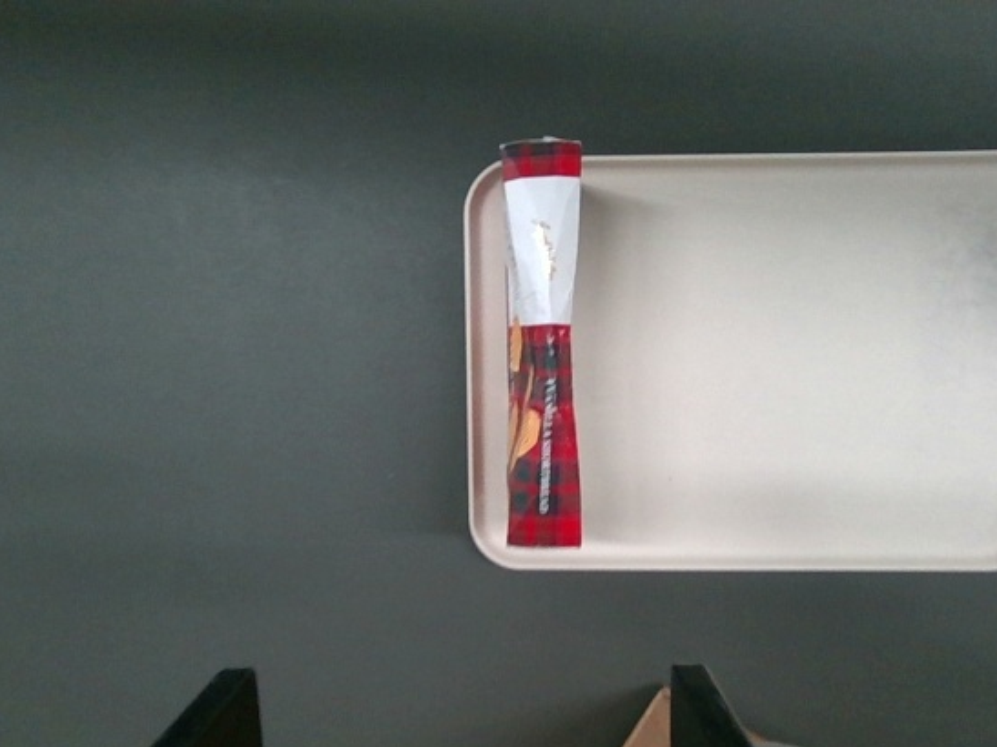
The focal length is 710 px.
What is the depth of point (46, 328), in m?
0.478
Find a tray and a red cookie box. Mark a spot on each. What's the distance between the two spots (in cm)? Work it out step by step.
Tray: at (799, 348), depth ~ 45.2 cm
Red cookie box: at (542, 365), depth ~ 35.9 cm
Offset across the image ~ 17.0 cm
Depth offset = 45.2 - 35.9 = 9.3 cm
Total distance = sqrt(offset across the image**2 + depth offset**2) = sqrt(17.0**2 + 9.3**2) = 19.4 cm
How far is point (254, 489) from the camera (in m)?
0.488
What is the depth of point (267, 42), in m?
0.443
